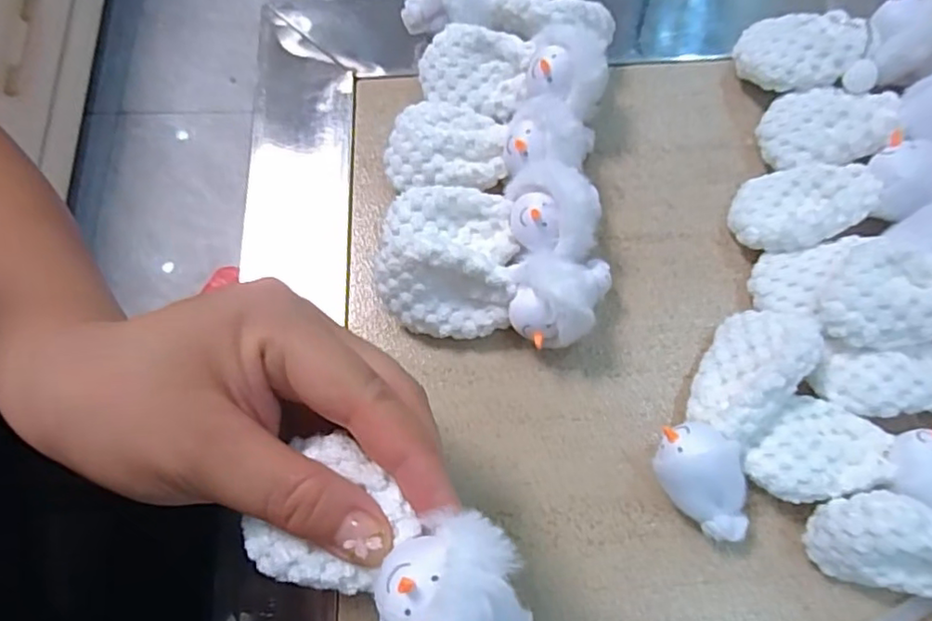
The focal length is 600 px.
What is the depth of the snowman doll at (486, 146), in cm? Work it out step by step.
Endpoints: (386, 148), (592, 138)
Physical span ≈ 9.1 cm
Span in the image = √((592 − 386)² + (148 − 138)²) = 206 px
Depth = focal length × physical span / span in the image = 600 × 9.1 / 206 = 26.5 cm
